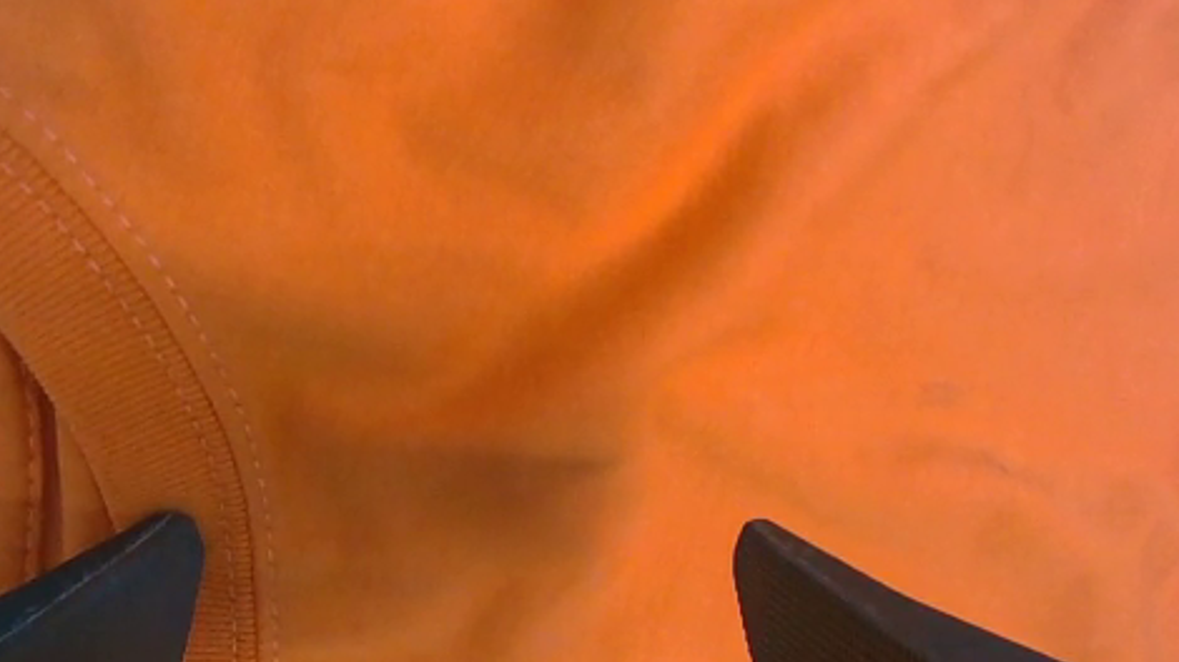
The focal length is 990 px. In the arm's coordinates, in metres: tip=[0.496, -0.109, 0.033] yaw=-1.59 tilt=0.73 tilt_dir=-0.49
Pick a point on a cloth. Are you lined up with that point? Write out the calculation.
Cloth: pixel (482, 209)
Going straight down, the gripper lands at: (428, 513)
Gap right in the picture ≈ 0.009 m
Gap up in the picture ≈ 0.049 m
Picture right, in the arm's axes = (cos(yaw), sin(yaw)) = (cos(-1.59), sin(-1.59)) = (-0.019, -1.000)
Picture up, in the arm's axes = (-sin(yaw), cos(yaw)) = (1.000, -0.019)
Move = gap right × picture right + gap up × picture up = 0.009 × (-0.019, -1.000) + 0.049 × (1.000, -0.019) = (0.049, -0.010) m
New position = tip + move = (0.496, -0.109) + (0.049, -0.010) = (0.545, -0.119) m
Distance to move = √(0.049² + (-0.010)²) = 0.050 m
Lined up (within 0.02 m)? 0.050 ≥ 0.02, so no
